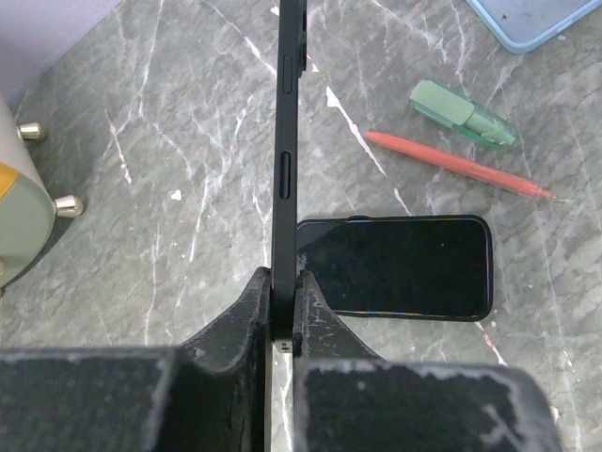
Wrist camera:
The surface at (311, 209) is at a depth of 34.9 cm.
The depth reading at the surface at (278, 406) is 4.8 cm.
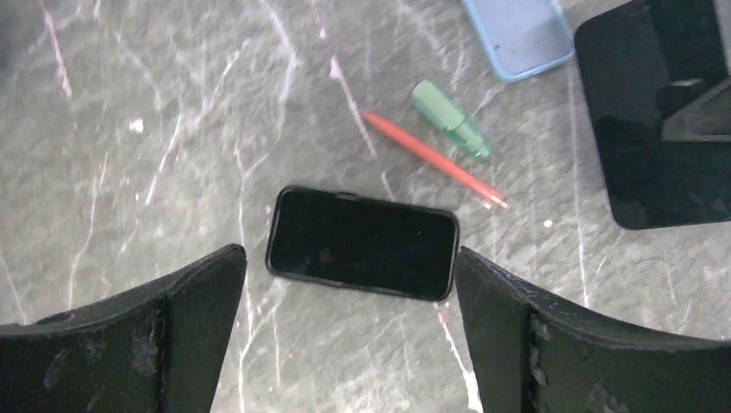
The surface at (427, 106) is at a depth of 31.6 cm.
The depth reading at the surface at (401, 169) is 32.1 cm.
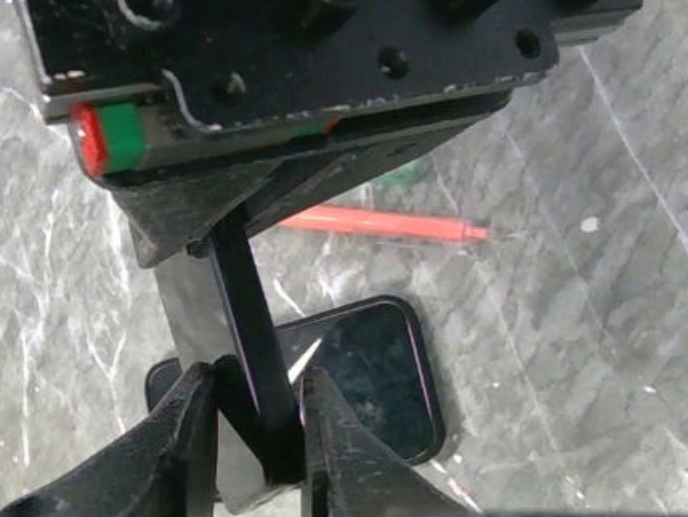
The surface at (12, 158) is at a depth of 44.2 cm.
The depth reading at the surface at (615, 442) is 27.5 cm.
